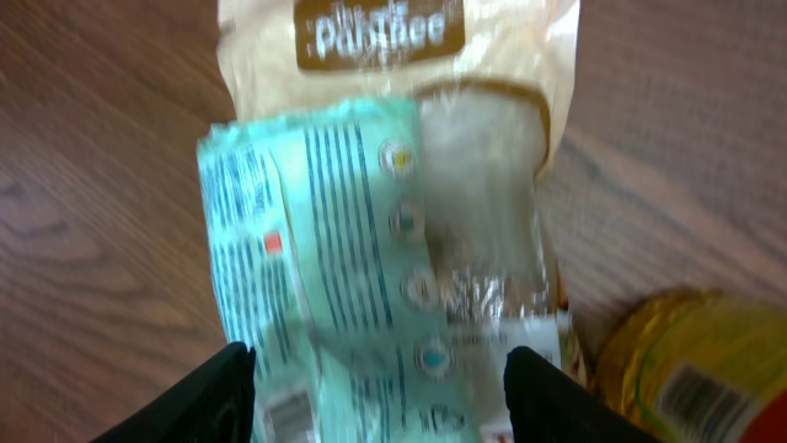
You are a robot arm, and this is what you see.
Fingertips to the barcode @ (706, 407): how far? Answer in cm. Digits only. 7.6
